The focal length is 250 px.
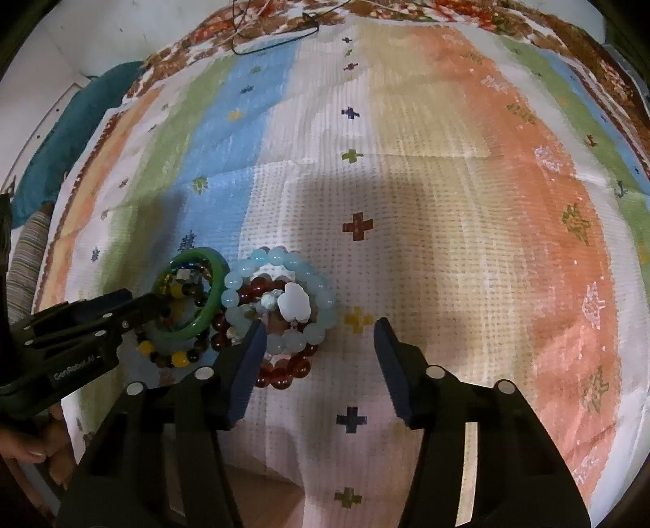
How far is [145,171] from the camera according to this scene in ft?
0.827

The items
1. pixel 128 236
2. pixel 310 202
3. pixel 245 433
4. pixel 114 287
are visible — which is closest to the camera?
pixel 245 433

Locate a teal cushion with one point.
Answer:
[53,146]

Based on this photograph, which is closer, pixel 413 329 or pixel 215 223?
pixel 413 329

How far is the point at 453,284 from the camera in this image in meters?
0.132

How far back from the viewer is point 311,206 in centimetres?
16.9

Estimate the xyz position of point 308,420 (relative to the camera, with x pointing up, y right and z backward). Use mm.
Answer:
(-88, -9, -122)

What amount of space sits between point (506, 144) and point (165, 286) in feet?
1.013

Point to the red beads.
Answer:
[284,373]

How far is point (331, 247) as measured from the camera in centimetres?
15.6

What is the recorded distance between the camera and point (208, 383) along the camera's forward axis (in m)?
0.070

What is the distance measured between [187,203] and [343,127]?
158 mm

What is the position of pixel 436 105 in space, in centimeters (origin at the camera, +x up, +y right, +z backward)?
(15.2, 10.6, -18.4)

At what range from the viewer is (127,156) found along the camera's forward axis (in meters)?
0.290

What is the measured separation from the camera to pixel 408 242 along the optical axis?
0.476ft

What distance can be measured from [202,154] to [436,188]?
0.230 metres

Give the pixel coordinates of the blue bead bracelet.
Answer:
(280,300)

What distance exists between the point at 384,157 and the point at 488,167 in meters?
0.084

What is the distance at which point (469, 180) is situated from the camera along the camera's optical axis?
15.1cm

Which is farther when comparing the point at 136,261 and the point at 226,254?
the point at 136,261
